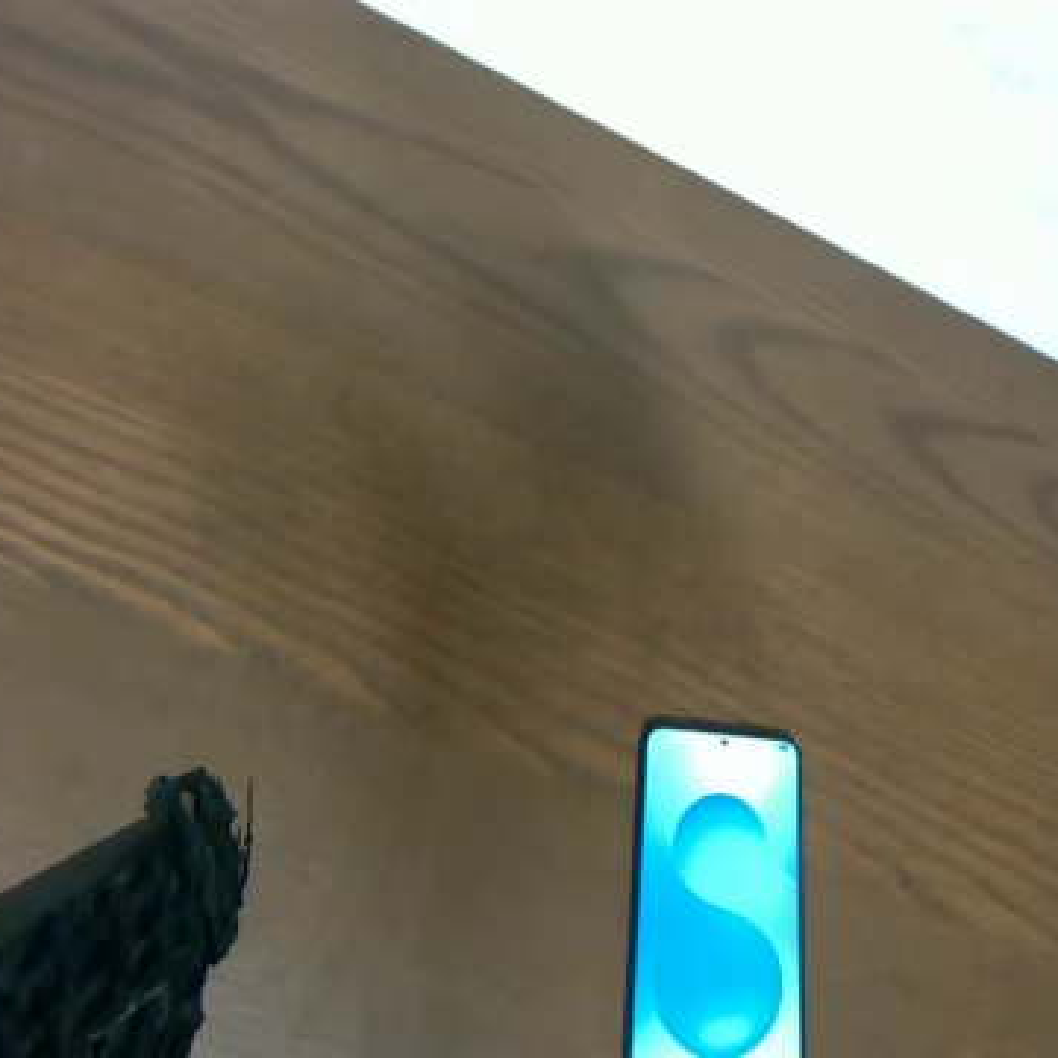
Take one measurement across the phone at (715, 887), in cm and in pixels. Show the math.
Physical size: about 7.4 cm
Edge pixels: (633, 887), (800, 887)
Size in pixels = 800 - 633 = 167 px
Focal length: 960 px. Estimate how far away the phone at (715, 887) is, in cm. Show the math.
Depth = focal length * physical size / size in pixels = 960 * 7.4 / 167 = 42.5 cm
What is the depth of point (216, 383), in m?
0.41
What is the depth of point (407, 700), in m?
0.39
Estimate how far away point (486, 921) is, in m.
0.37
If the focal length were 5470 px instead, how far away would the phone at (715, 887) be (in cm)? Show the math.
Depth = focal length * physical size / size in pixels = 5470 * 7.4 / 167 = 242.4 cm
